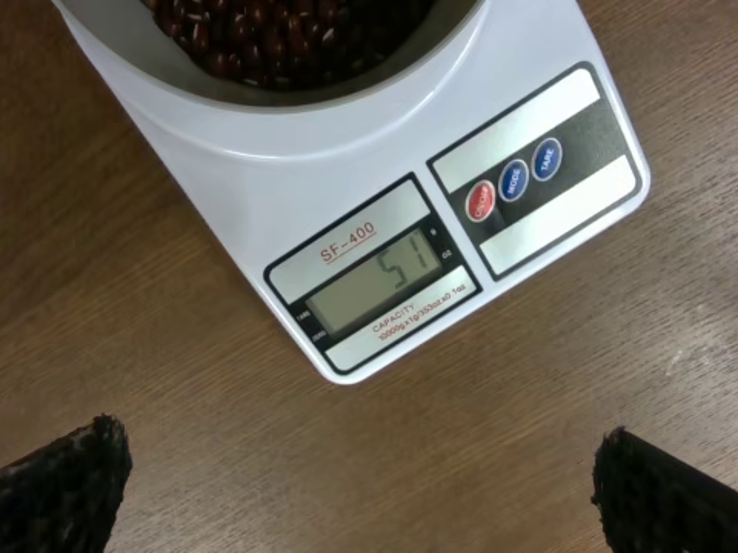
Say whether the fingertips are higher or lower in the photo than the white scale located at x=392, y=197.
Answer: The fingertips are lower in the photo.
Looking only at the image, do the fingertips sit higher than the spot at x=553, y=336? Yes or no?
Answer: No.
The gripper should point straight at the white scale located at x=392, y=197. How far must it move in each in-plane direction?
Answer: You'd go 8 mm right and 17 mm up.
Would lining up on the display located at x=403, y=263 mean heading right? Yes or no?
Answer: yes
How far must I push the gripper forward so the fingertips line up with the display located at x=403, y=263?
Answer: Estimated 106 mm.
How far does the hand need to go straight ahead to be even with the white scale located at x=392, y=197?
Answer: Around 109 mm to go.
